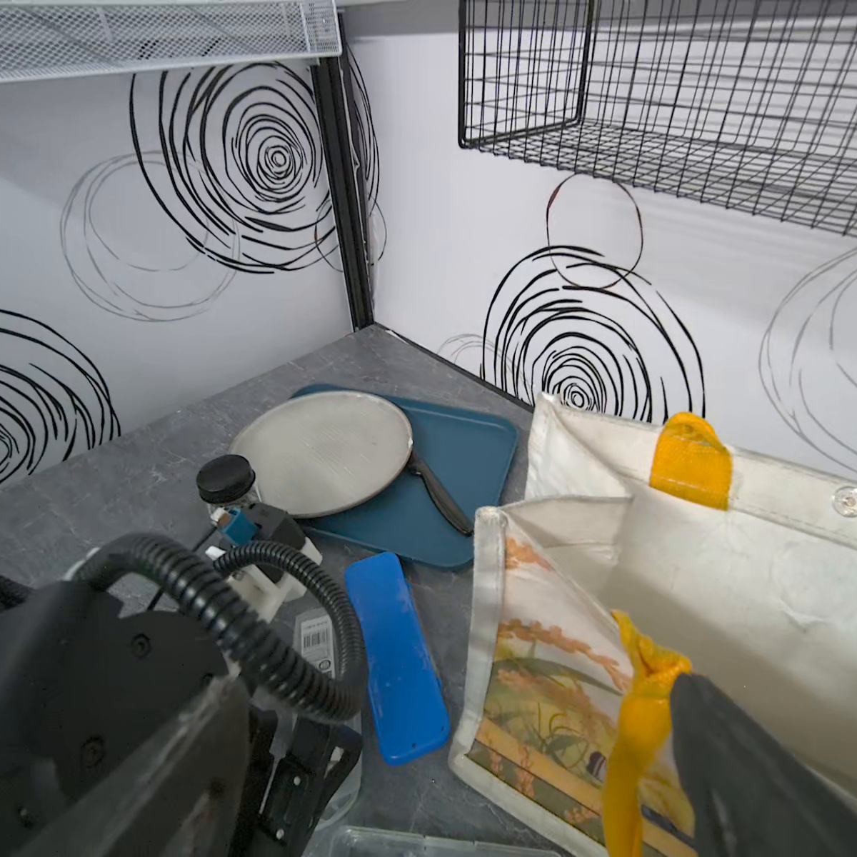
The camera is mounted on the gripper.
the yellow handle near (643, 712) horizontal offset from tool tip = Right: 0.063 metres.
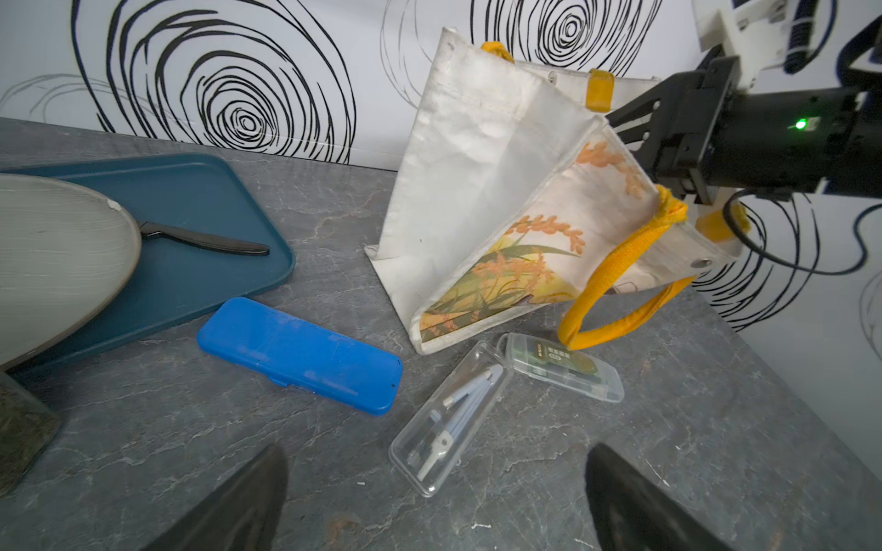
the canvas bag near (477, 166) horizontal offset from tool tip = Right: 0.033 metres.
